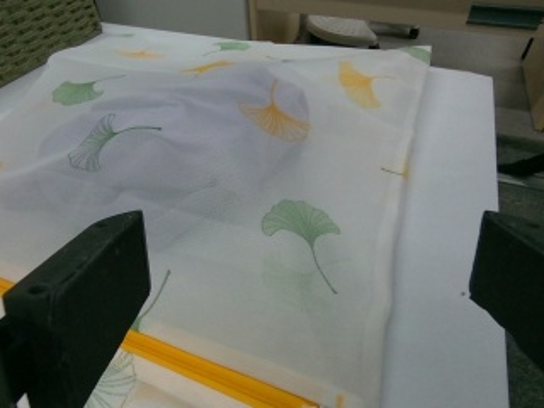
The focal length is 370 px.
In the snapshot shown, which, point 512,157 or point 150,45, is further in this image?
point 512,157

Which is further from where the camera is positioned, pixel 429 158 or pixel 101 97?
pixel 101 97

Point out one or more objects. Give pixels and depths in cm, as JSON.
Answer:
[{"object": "zipper", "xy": [174, 352], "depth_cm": 19.2}]

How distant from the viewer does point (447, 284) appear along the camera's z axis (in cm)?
21.4

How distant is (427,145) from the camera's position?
30.8 cm

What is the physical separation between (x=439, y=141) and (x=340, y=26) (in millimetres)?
1634

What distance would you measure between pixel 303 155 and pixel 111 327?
244 mm

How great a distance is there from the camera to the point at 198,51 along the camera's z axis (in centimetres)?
45.8

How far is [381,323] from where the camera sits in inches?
7.81

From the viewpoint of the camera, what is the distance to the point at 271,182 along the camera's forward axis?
283mm

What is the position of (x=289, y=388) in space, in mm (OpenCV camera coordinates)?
(9, 89, 177)

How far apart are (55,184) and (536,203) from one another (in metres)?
1.213

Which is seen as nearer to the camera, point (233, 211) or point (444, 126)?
point (233, 211)

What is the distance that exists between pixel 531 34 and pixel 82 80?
52.12 inches

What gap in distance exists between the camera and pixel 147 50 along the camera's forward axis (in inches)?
18.49

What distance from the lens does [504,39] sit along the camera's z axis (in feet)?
5.981

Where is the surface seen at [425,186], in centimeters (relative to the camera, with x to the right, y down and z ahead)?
(11.5, -1.3, 27.3)

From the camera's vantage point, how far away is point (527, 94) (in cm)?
144.3
